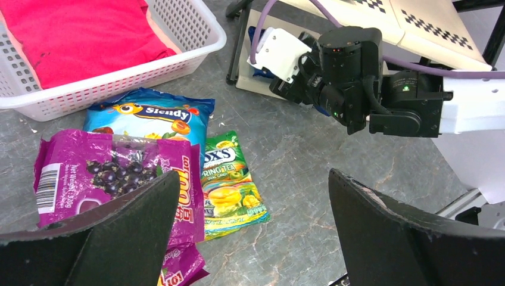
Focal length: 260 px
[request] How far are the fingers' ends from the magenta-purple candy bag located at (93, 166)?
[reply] roughly 0.201 m
